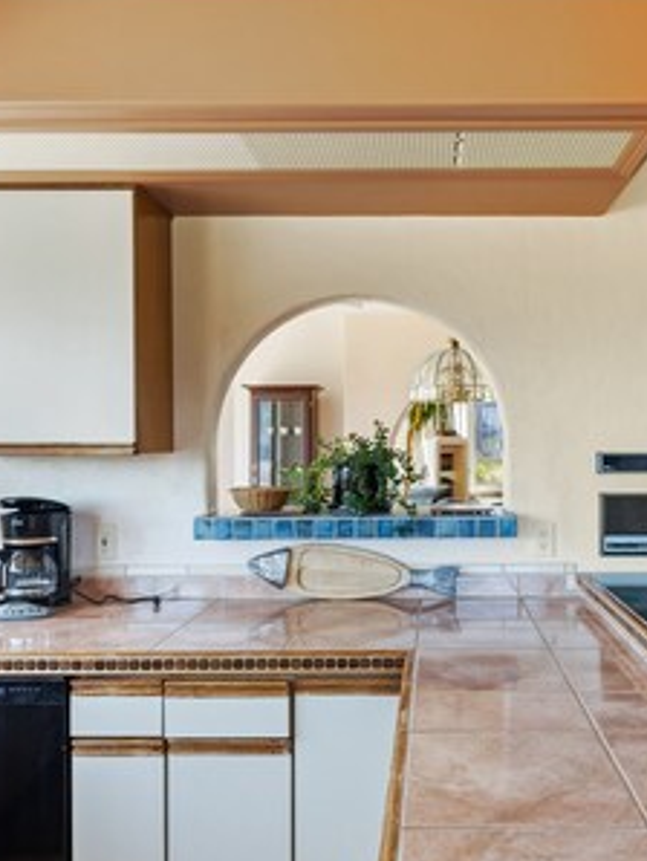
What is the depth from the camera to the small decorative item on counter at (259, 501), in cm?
267.8
